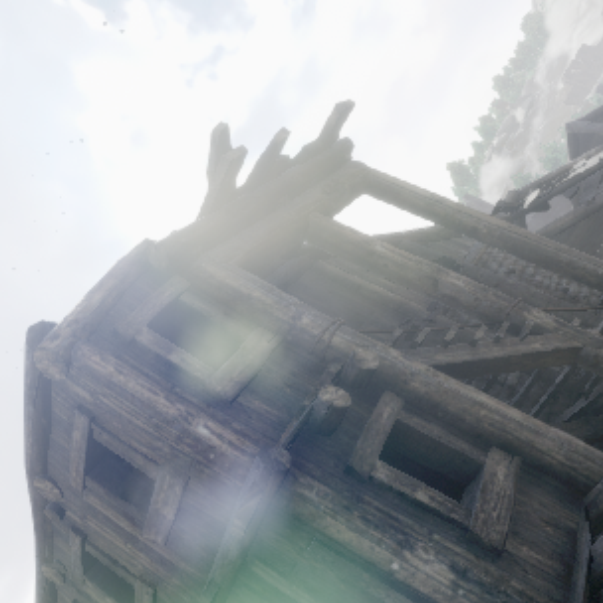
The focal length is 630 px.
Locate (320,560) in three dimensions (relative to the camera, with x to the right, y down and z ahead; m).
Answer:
(0.17, 2.37, 5.55)

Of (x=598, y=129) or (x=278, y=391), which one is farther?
(x=598, y=129)

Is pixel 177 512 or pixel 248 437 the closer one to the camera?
pixel 248 437

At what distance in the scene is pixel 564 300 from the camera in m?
14.2

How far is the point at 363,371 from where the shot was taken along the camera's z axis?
6913 mm

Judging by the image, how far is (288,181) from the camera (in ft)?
32.2

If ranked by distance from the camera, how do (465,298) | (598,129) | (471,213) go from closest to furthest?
1. (465,298)
2. (471,213)
3. (598,129)

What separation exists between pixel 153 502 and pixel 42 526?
283 cm

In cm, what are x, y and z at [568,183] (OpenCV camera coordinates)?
(705, -297, 1910)

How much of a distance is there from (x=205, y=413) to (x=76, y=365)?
4.65ft

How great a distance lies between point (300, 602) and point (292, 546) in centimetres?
71

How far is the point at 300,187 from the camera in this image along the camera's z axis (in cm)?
1112

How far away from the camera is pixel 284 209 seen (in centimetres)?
935

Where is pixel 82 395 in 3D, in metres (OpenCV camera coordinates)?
(-2.30, 0.98, 6.34)

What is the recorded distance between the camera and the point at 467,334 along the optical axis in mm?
12091

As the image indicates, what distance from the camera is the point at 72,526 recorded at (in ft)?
25.3

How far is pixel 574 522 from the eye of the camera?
616 centimetres

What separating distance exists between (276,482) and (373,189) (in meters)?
6.98

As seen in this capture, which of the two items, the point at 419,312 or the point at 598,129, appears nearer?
the point at 419,312

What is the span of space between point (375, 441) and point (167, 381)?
86.0 inches

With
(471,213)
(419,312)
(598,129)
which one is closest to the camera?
(471,213)

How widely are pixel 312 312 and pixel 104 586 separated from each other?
483 cm

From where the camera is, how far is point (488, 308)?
8.86m
